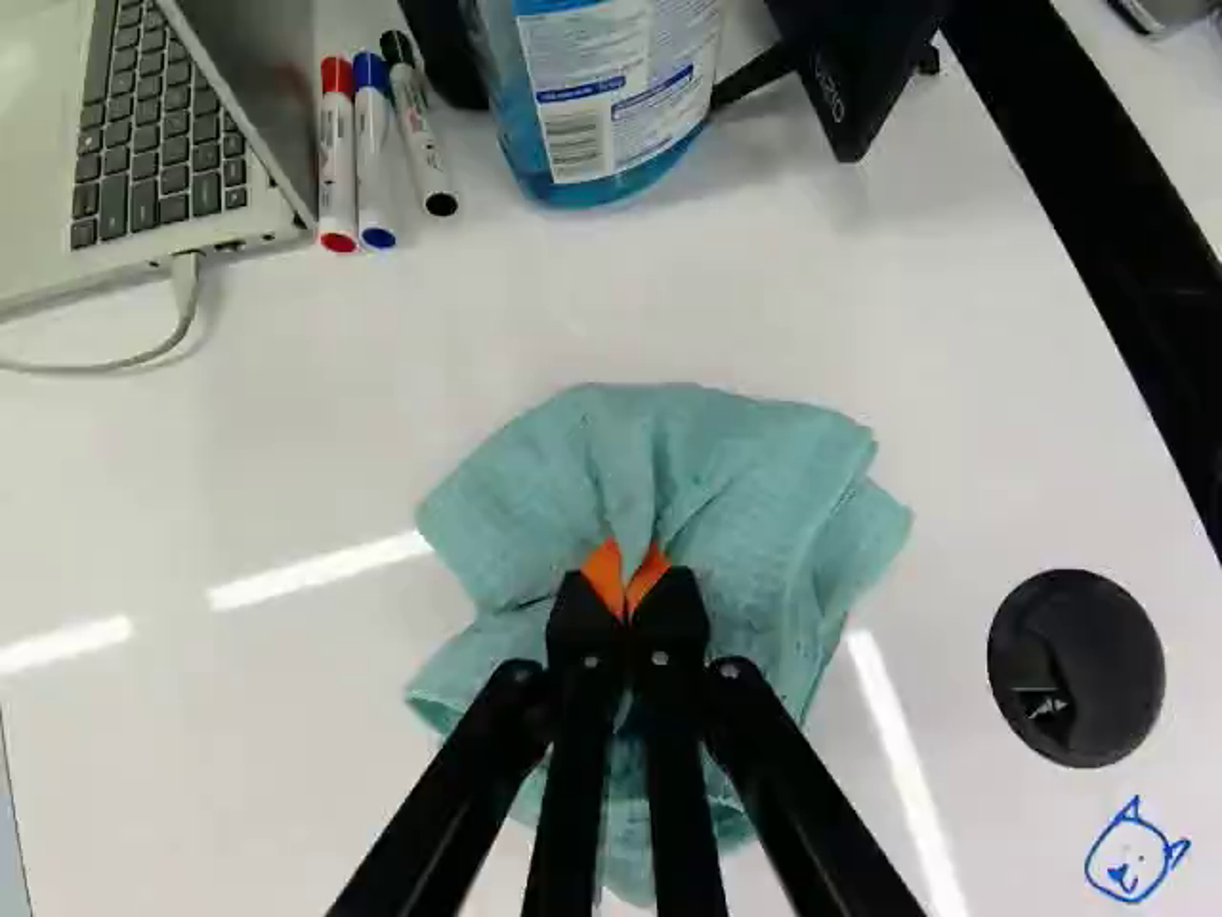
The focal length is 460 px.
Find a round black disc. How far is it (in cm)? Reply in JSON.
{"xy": [1075, 669], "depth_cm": 21.0}
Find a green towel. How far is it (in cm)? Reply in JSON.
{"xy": [766, 488], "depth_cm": 19.4}
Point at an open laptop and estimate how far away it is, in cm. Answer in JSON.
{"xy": [170, 134], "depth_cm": 24.8}
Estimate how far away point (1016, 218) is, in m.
0.254
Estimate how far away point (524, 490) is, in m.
0.210
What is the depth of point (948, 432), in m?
0.231
